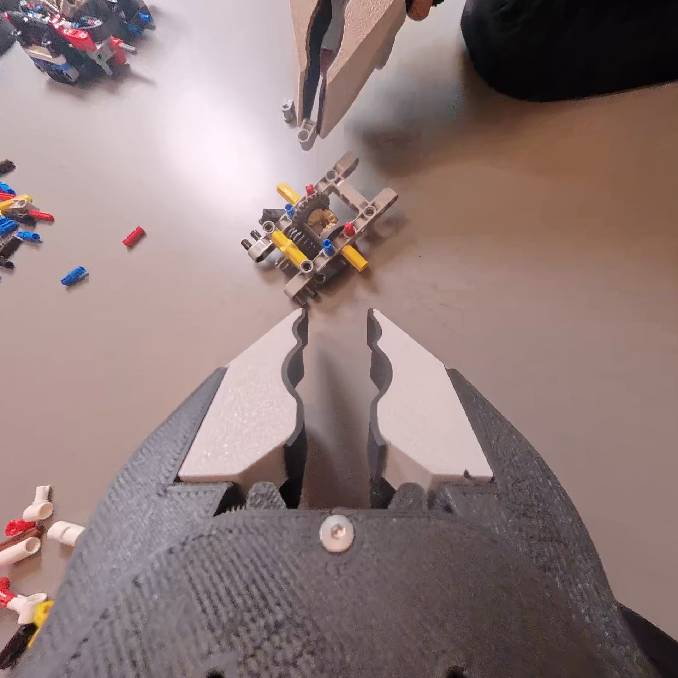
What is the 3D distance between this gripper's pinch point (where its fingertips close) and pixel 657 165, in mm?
223

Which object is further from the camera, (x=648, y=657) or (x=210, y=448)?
(x=648, y=657)

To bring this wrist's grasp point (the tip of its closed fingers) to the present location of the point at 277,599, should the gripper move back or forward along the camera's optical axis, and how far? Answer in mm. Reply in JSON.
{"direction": "back", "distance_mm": 110}

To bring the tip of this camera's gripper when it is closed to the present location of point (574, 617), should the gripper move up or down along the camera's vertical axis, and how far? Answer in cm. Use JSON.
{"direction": "down", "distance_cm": 5.5}

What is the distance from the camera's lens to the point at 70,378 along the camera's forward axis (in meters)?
0.170

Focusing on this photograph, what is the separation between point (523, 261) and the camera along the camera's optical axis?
0.169 m

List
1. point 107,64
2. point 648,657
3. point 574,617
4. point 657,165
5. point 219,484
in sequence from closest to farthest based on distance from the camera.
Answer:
point 574,617 < point 219,484 < point 648,657 < point 657,165 < point 107,64

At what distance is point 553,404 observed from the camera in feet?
0.482

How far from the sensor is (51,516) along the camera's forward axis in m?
0.150

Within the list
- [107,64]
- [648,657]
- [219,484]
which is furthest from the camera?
[107,64]

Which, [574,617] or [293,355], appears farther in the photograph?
[293,355]

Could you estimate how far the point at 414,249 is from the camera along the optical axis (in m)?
0.176

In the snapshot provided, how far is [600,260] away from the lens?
0.165 m

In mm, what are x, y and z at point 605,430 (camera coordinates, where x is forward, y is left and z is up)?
(142, -133, -46)

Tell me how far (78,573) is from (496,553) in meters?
0.071

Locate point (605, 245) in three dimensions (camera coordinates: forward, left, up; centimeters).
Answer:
(16.8, -15.7, 5.5)

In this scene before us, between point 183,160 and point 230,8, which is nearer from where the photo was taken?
point 183,160

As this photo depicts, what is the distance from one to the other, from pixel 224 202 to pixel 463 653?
0.229 metres

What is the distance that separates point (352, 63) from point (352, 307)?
0.398 ft

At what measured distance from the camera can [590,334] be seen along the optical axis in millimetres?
155

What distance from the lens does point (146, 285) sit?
0.183 m

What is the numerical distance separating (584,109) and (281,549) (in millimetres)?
299

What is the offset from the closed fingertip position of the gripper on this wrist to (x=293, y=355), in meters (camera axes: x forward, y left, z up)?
(-0.052, 0.016, -0.020)

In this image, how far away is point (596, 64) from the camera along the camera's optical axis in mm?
184

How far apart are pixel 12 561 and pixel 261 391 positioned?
0.573 ft

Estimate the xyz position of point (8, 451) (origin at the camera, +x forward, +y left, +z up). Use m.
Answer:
(0.160, 0.186, -0.063)

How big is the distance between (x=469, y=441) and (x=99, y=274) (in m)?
0.234
